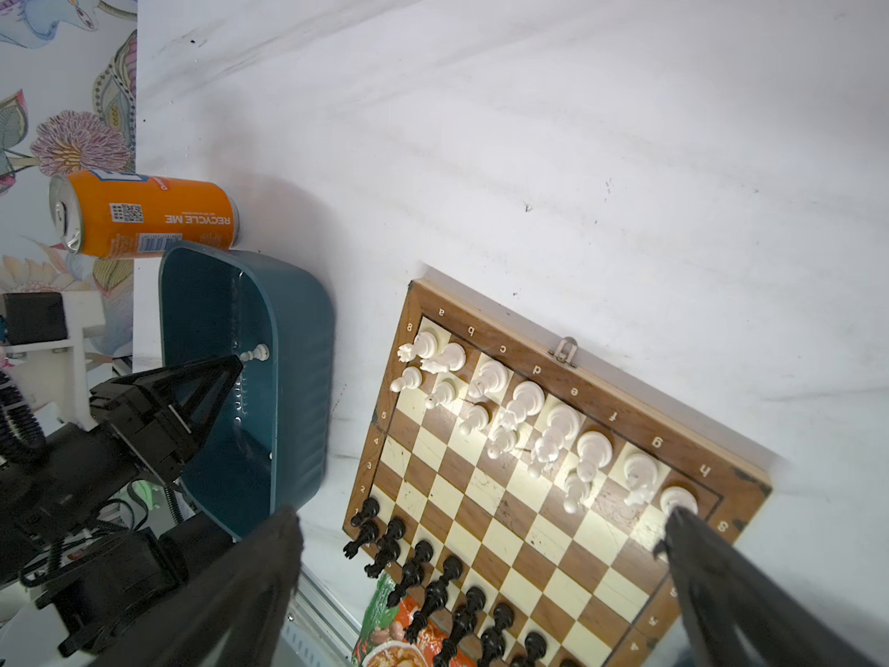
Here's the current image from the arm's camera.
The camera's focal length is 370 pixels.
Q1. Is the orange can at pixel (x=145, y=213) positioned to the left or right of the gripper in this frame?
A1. left

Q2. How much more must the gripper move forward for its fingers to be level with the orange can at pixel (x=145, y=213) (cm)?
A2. 24.4

